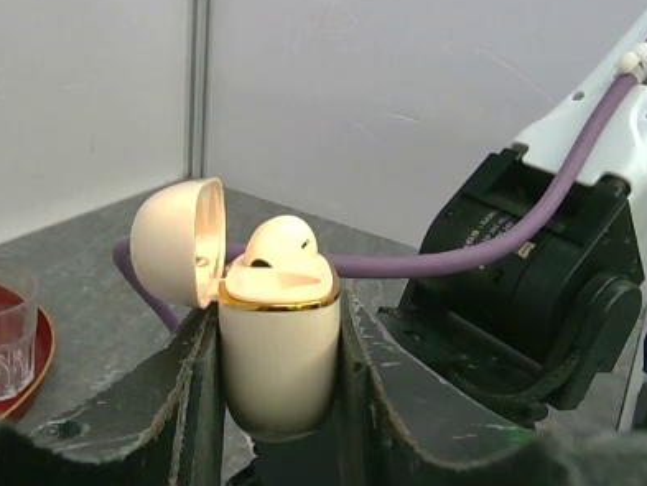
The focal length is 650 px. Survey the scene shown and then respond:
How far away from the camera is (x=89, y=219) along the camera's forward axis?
0.874 metres

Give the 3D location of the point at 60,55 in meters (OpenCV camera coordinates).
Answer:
(-0.344, -0.245, 0.818)

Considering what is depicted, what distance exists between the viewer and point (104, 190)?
0.957 meters

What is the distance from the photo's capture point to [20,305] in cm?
51.1

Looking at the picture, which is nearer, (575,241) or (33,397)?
(575,241)

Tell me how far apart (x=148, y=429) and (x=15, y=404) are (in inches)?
19.03

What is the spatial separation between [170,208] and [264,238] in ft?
0.060

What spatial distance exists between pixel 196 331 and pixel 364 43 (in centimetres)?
83.8

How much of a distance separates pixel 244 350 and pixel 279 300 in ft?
0.035

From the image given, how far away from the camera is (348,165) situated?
3.171 feet

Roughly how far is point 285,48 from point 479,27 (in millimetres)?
295

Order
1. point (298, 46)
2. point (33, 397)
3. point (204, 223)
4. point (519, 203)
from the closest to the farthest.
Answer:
point (204, 223), point (519, 203), point (33, 397), point (298, 46)

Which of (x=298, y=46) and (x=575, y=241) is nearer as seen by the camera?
(x=575, y=241)

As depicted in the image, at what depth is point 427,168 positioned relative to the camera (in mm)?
905

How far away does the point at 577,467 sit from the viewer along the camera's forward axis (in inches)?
1.32

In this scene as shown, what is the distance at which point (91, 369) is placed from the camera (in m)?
0.581

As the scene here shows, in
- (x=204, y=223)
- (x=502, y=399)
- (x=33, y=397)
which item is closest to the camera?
(x=204, y=223)

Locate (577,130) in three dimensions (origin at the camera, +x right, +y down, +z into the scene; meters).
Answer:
(0.106, -0.047, 0.274)

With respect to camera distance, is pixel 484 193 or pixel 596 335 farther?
pixel 484 193

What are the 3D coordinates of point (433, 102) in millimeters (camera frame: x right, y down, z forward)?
(148, -189, 874)

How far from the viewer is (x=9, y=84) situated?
76.6cm

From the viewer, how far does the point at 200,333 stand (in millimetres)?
116

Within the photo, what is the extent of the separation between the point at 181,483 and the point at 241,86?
994mm
